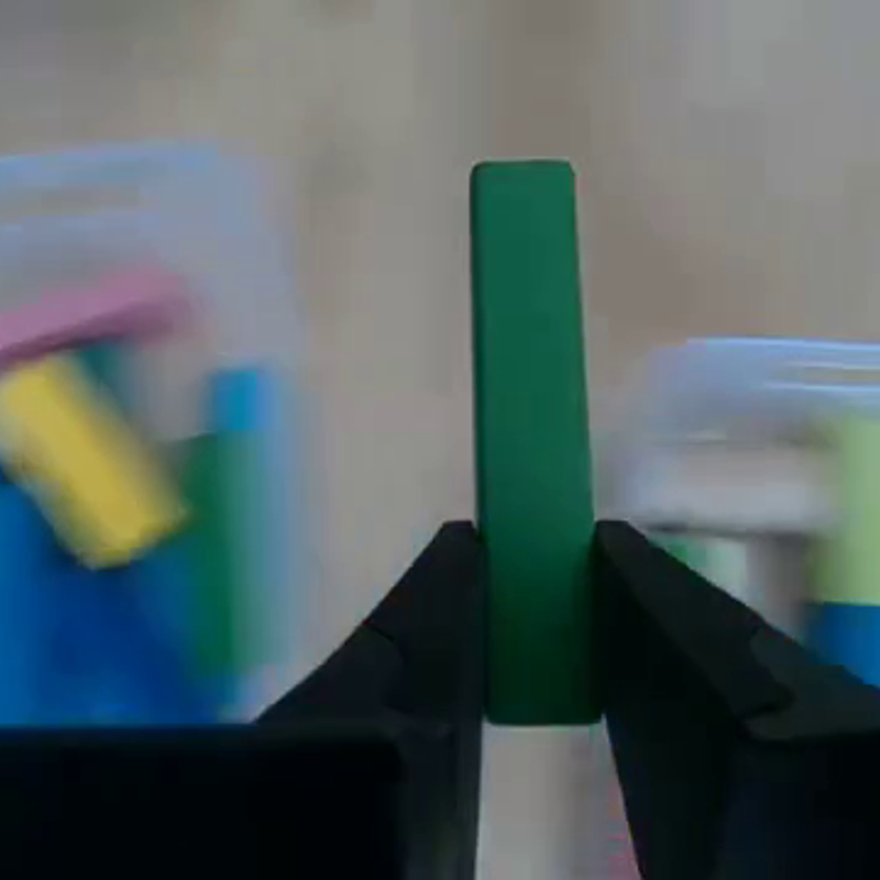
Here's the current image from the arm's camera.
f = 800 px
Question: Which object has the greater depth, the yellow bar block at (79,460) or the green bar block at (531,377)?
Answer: Farther: the yellow bar block

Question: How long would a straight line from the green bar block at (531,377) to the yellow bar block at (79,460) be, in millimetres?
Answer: About 195 mm apart.

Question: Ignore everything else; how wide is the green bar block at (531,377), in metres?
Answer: My estimate is 0.014 m.

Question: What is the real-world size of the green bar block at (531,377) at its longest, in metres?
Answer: Around 0.075 m, longest side.

